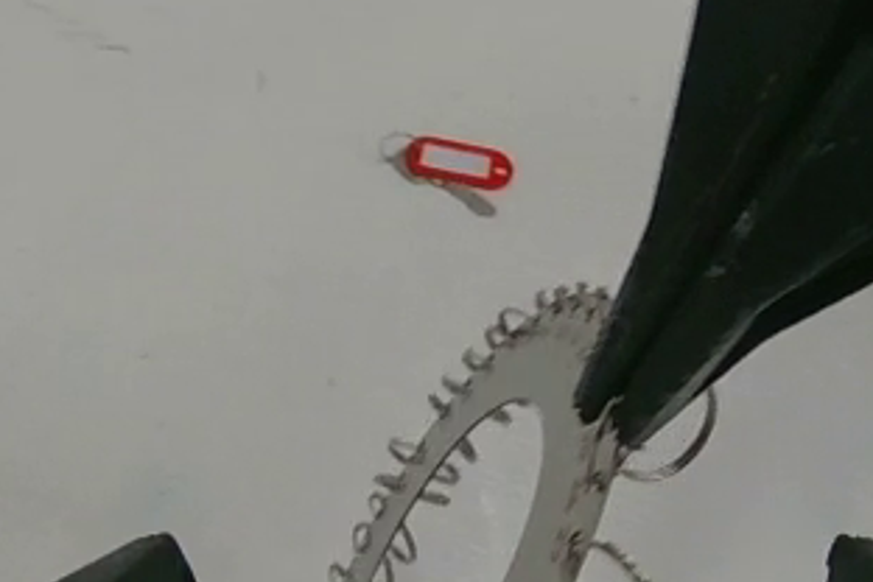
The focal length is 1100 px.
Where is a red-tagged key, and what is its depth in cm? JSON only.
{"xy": [435, 160], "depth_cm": 49.0}
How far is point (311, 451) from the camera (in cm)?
41.5
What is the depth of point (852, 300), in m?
0.49
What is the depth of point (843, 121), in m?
0.13
